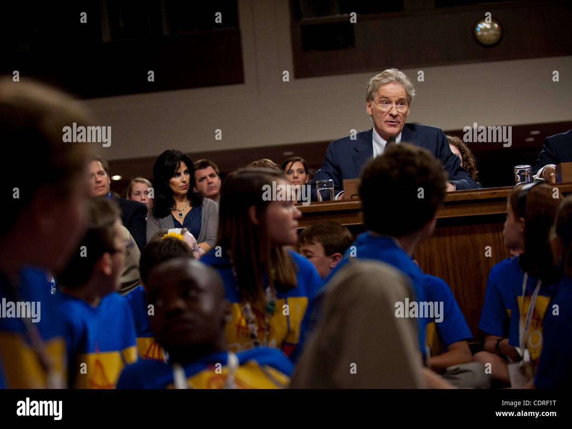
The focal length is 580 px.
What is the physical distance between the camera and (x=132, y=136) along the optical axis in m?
6.59

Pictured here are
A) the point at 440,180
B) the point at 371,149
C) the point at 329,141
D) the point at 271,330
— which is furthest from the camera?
the point at 329,141

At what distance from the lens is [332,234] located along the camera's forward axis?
7.83ft

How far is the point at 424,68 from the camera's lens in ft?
21.2

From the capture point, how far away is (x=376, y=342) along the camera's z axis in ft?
2.64

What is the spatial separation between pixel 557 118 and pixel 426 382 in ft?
20.2

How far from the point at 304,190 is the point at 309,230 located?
0.60 metres

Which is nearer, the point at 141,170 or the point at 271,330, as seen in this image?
the point at 271,330

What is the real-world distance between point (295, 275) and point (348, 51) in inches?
208

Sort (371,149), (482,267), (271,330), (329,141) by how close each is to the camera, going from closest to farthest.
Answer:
(271,330) < (482,267) < (371,149) < (329,141)

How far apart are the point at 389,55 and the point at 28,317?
6.15 m

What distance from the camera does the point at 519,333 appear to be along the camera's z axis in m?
1.93

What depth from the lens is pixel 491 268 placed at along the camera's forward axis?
254 centimetres

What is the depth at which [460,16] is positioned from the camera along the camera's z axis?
6.41 metres

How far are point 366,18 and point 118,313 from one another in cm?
571

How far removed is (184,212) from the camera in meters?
3.29

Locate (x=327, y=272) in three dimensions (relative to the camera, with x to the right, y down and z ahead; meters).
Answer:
(0.17, 0.24, 2.36)

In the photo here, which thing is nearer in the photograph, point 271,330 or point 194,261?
point 194,261

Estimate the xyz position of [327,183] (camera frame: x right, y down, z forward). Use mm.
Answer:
(214, -159, 2990)

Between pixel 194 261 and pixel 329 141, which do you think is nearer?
pixel 194 261

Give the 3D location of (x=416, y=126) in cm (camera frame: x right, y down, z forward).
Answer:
(70, -47, 310)

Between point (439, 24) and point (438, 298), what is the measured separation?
16.8 feet

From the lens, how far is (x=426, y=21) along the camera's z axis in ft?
21.2
